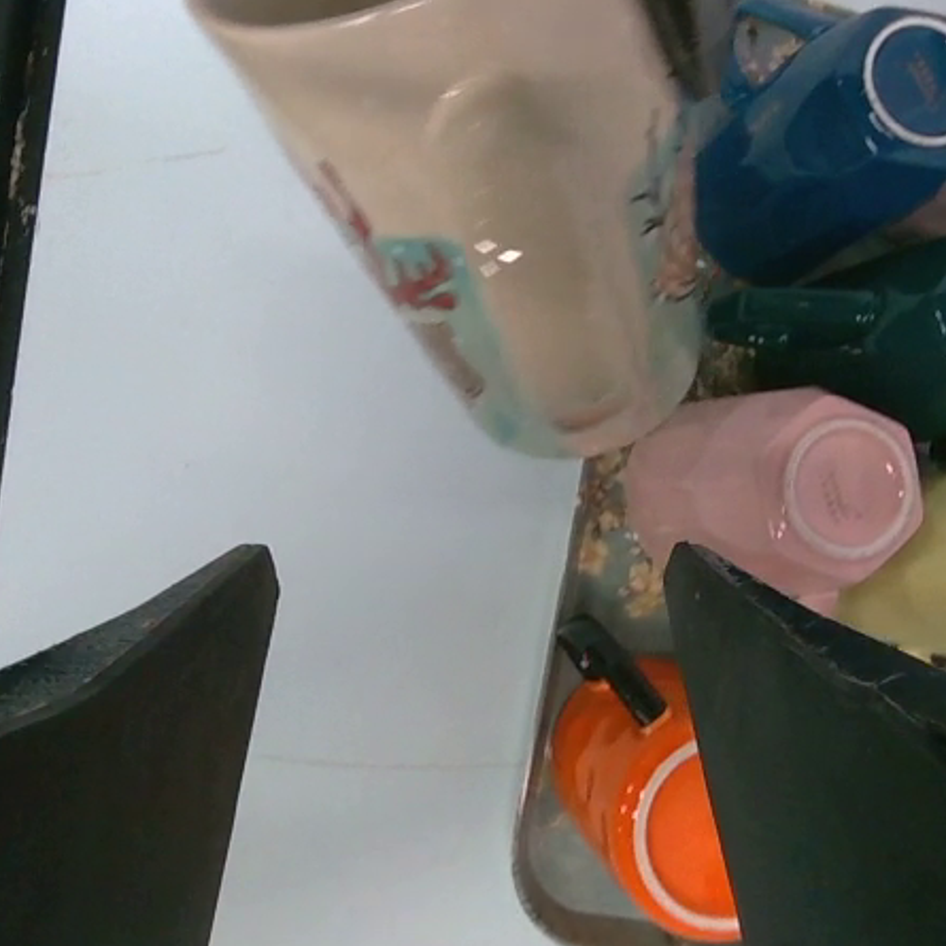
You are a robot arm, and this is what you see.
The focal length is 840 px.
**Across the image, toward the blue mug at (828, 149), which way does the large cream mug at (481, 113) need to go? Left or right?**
right

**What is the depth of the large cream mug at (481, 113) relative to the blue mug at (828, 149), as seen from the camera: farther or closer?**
closer

